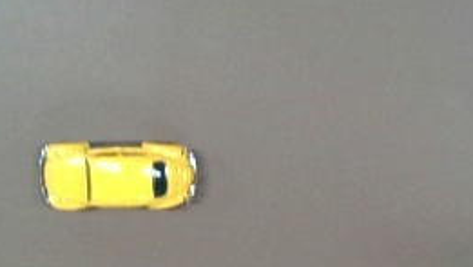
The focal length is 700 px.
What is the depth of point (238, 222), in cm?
51.2
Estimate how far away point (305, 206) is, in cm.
50.8
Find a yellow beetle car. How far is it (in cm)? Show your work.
Pixel: (80, 175)
Endpoints: (40, 176), (196, 176)
Apparent span = 196 − 40 = 156 px
Actual span ≈ 10.8 cm
Distance from the camera = focal length × actual span / apparent span = 700 × 10.8 / 156 = 48.5 cm
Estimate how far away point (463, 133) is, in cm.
49.5
